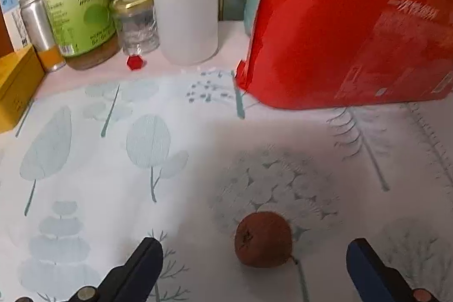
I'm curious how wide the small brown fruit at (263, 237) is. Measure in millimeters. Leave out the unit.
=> 30
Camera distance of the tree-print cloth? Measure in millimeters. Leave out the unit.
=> 149
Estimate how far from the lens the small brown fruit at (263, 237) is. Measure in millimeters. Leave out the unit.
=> 125
